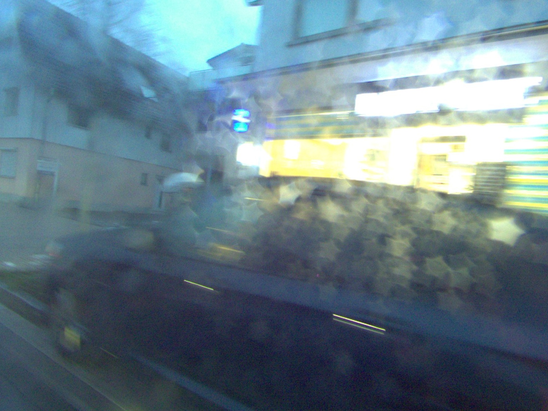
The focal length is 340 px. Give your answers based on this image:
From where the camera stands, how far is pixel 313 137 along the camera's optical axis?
6.86 m

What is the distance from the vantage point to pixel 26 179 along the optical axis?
1512 cm

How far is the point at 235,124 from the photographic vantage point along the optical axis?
720 cm

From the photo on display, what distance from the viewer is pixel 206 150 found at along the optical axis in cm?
2106

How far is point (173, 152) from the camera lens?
21.0 metres

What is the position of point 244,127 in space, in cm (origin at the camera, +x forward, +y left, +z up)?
(735, 63, 161)

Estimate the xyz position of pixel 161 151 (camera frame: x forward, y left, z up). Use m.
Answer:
(20.35, 6.58, 3.05)

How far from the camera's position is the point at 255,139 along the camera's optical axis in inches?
300

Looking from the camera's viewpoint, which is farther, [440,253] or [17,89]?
[17,89]

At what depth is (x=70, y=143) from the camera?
16190 mm

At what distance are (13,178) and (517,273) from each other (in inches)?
754

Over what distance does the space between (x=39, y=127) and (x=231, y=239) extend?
16139 mm

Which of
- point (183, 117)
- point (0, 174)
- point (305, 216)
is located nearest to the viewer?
point (305, 216)

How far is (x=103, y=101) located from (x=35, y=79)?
0.77 meters

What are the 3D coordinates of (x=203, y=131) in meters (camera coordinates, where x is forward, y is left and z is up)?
(21.19, 4.29, 4.37)

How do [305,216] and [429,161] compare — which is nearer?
[305,216]

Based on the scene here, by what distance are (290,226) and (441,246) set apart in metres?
0.77

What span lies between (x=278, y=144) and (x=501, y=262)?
6.56 m

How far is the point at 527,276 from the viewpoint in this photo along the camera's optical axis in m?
1.33

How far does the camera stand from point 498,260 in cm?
138

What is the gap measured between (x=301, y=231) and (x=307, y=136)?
5314 millimetres

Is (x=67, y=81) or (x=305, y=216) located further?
(x=67, y=81)

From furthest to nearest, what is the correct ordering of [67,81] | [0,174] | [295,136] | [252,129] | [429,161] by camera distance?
[0,174] → [429,161] → [252,129] → [295,136] → [67,81]
